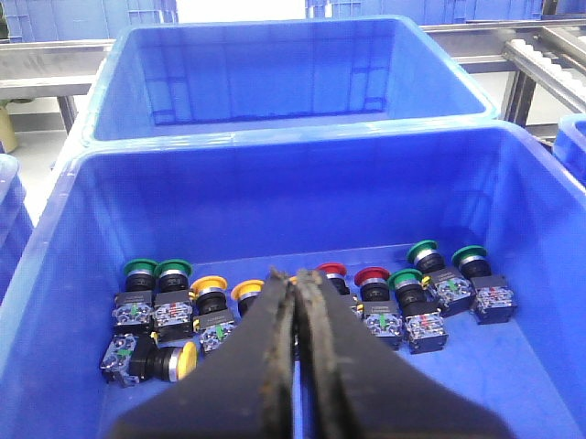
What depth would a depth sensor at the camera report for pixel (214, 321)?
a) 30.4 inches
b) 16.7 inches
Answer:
b
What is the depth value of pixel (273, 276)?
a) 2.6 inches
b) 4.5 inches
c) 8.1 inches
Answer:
b
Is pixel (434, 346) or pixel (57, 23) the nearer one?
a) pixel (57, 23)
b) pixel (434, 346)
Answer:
b
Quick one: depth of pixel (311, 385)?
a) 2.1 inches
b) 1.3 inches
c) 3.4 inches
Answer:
c
